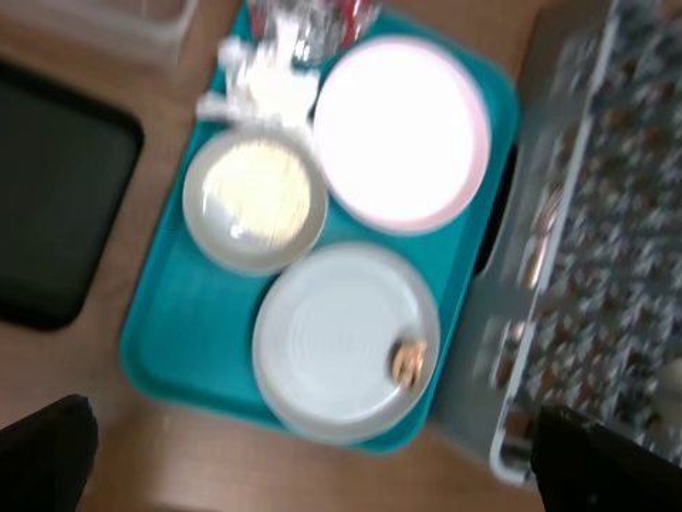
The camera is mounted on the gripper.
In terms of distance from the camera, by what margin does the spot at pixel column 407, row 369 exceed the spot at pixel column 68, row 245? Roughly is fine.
8 cm
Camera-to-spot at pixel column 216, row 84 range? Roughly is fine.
40 cm
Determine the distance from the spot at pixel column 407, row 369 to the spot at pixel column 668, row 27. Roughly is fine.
45 cm
